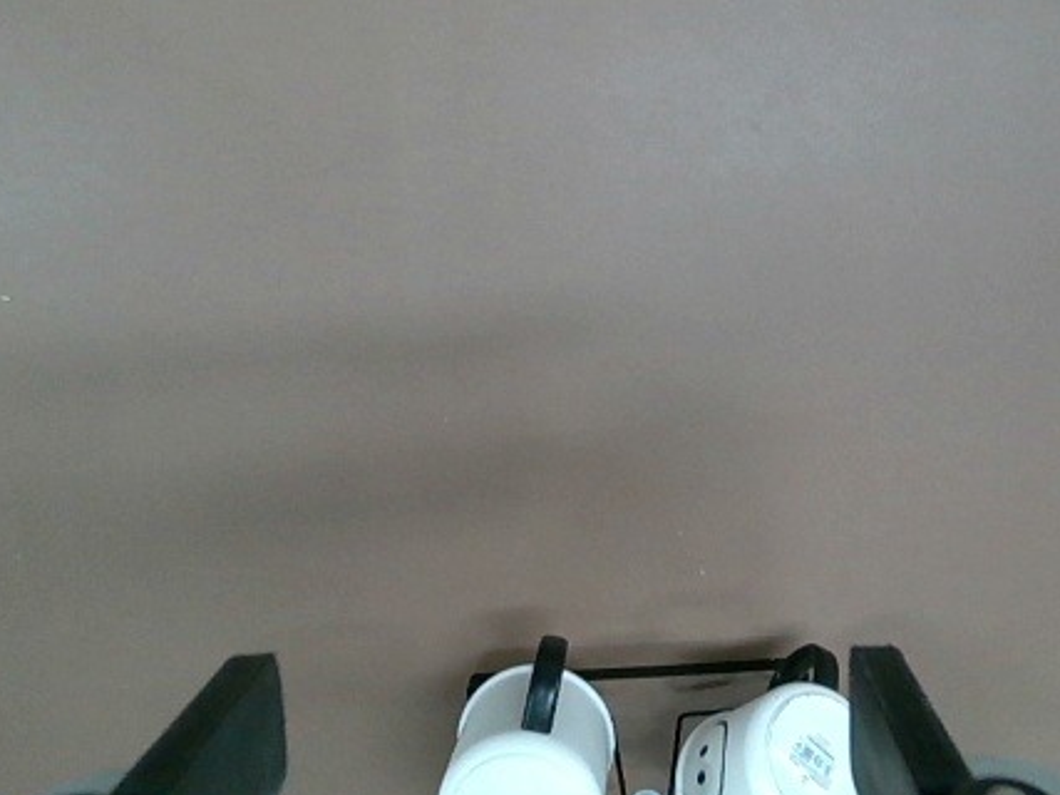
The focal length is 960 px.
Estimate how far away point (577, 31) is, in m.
0.584
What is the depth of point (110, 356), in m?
0.611
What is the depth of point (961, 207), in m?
0.600
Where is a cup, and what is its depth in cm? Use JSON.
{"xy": [522, 786], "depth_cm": 47.8}
